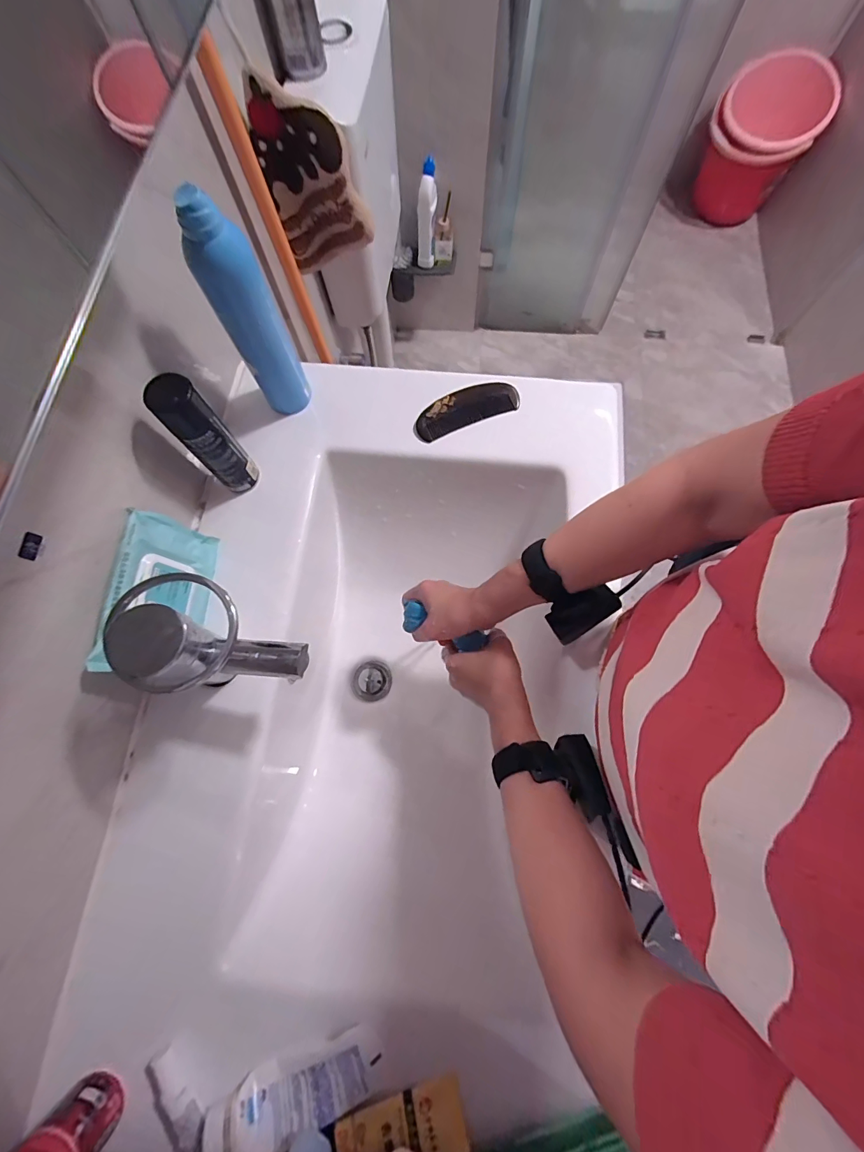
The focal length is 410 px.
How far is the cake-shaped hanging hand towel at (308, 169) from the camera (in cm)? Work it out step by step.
Opposite edges: (250, 67), (325, 264)
Real size ≈ 30.7 cm
Size in pixels = √((325 - 250)² + (264 - 67)²) = 211 px
Distance = focal length × real size / size in pixels = 410 × 30.7 / 211 = 59.7 cm
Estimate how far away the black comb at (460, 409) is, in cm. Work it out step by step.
Opposite edges: (413, 428), (516, 389)
Real size ≈ 14.6 cm
Size in pixels = √((516 - 413)² + (428 - 389)²) = 110 px
Distance = focal length × real size / size in pixels = 410 × 14.6 / 110 = 54.4 cm
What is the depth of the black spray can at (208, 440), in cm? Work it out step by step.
Opposite edges: (152, 378), (255, 485)
Real size ≈ 15.9 cm
Size in pixels = √((255 - 152)² + (485 - 378)²) = 149 px
Distance = focal length × real size / size in pixels = 410 × 15.9 / 149 = 43.8 cm
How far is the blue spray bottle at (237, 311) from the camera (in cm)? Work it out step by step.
Opposite edges: (183, 184), (298, 413)
Real size ≈ 27.1 cm
Size in pixels = √((298 - 183)² + (413 - 184)²) = 256 px
Distance = focal length × real size / size in pixels = 410 × 27.1 / 256 = 43.4 cm
